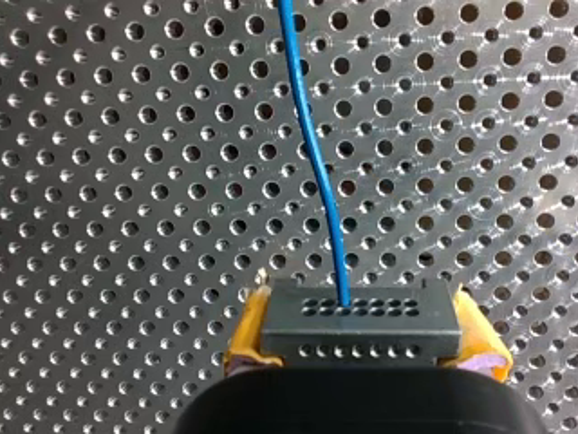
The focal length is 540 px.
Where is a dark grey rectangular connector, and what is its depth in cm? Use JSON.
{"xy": [396, 328], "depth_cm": 11.0}
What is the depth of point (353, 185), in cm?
28.4
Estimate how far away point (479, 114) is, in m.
0.27
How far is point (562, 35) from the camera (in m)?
0.25
